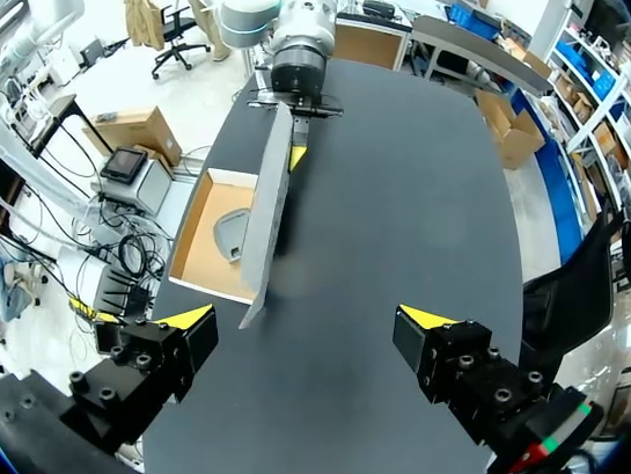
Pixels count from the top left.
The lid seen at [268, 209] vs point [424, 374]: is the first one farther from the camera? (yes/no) Yes.
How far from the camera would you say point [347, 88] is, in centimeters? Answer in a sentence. The distance from the camera to point [347, 88] is 53.5 cm.
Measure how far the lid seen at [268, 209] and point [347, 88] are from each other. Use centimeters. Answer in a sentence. The Euclidean distance from the lid seen at [268, 209] to point [347, 88] measures 49.2 cm.
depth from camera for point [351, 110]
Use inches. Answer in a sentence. Seen from the camera, point [351, 110] lies at a depth of 19.8 in.
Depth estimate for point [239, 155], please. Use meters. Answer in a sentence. The camera sees point [239, 155] at a depth of 0.438 m.
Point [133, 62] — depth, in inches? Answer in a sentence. The estimated depth of point [133, 62] from the camera is 75.6 in.
